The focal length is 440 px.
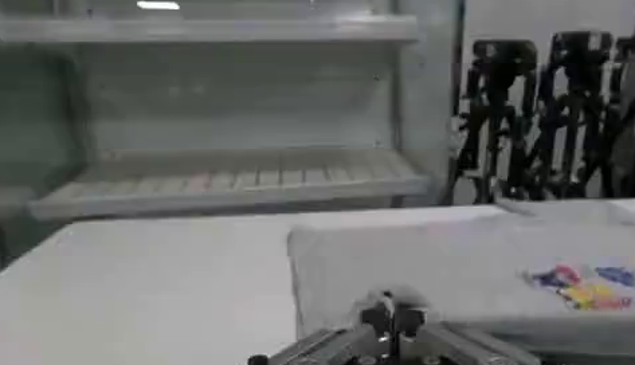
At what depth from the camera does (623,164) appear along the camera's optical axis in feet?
4.660

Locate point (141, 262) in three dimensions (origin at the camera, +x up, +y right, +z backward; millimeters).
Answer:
(-101, -219, -575)

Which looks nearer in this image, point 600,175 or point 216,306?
point 216,306

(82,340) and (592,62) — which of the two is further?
(592,62)

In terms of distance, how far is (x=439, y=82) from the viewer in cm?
100.3

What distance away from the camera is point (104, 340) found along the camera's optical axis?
0.425 metres

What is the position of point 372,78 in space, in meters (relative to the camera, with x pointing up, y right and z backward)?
(0.323, 0.175, -1.392)

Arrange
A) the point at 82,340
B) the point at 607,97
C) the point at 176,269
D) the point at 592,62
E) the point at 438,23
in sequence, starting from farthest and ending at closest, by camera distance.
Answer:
the point at 607,97 → the point at 592,62 → the point at 438,23 → the point at 176,269 → the point at 82,340

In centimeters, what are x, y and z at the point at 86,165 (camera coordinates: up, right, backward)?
(4.5, -65.5, -134.2)

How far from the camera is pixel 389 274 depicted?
1.705ft

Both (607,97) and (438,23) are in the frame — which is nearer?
(438,23)

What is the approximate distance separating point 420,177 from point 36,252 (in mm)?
790

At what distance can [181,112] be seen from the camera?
1.379 metres

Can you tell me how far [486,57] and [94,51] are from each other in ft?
3.596

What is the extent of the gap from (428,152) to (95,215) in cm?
79.8

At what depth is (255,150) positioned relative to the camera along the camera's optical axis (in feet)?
4.657

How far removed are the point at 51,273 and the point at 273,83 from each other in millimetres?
934

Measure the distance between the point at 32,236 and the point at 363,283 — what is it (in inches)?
33.71

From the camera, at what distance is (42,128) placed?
3.842ft

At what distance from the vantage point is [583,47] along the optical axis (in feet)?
3.924

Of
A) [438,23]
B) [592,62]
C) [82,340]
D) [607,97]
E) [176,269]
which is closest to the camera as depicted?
[82,340]

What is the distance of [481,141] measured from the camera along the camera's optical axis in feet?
4.419

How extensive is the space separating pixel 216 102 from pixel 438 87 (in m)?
0.684
